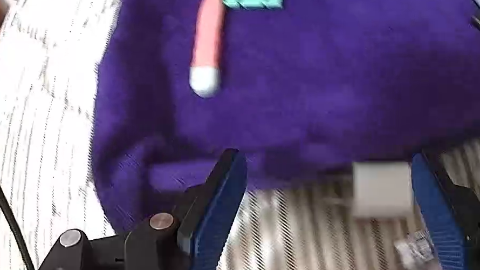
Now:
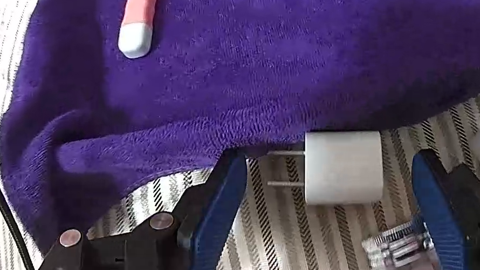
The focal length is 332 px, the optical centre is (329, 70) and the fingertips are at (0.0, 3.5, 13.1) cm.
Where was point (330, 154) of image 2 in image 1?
[372, 179]
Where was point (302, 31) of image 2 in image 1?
[344, 82]
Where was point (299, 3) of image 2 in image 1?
[342, 59]
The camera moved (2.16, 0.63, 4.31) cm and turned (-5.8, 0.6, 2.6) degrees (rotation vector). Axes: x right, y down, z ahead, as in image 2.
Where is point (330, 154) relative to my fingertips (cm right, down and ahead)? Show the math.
Match in image 1: (372, 179)
Lens distortion: too large to triangulate
Depth ≈ 11.6 cm
Right of the camera = (x − centre x) × depth / focal length = (330 − 329) × 11.6 / 332 = 0.0 cm
Down from the camera = (y − centre y) × depth / focal length = (154 − 70) × 11.6 / 332 = 2.9 cm
Offset = (right, down, depth) − fingertips = (0.0, 2.9, 11.6) − (0.0, 3.5, 13.1) = (0.0, -0.6, -1.5) cm
Between the fingers? yes
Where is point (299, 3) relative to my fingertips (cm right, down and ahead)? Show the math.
Match in image 1: (342, 59)
Lens distortion: small
Without the rotation = (342, 59) rotated by (5.8, -0.6, -2.6) degrees = (337, 25)
Disparity in x = 337 − 299 = 38 px
Pixels from centre = 337 − 329 = 8 px
Depth = (focal length × move right − pixels from centre × move ahead) / disparity = (332 × 2.16 − 8 × 4.31) / 38 = (717.12 − 34.48) / 38 = 682.64 / 38 = 18.0 cm
Right of the camera = (x − centre x) × depth / focal length = (299 − 329) × 18.0 / 332 = -1.6 cm
Down from the camera = (y − centre y) × depth / focal length = (3 − 70) × 18.0 / 332 = -3.6 cm
Offset = (right, down, depth) − fingertips = (-1.6, -3.6, 18.0) − (0.0, 3.5, 13.1) = (-1.6, -7.1, 4.9) cm
Between the fingers? no
